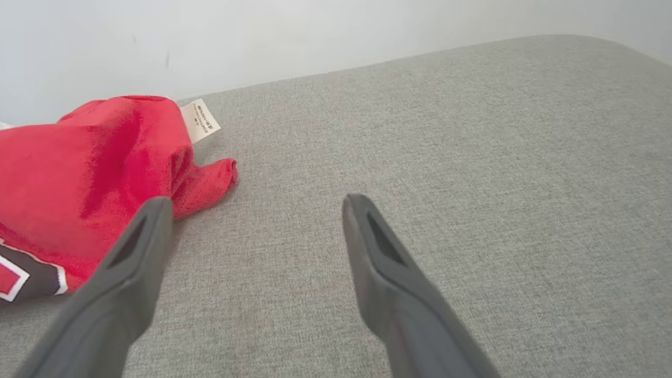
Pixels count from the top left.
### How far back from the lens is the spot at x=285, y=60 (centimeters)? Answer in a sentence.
The distance between the lens and the spot at x=285, y=60 is 57.3 cm.

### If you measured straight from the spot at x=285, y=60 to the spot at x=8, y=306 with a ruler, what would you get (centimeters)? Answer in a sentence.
Going straight from the spot at x=285, y=60 to the spot at x=8, y=306 covers 45.6 cm.

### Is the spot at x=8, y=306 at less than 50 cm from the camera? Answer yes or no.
yes

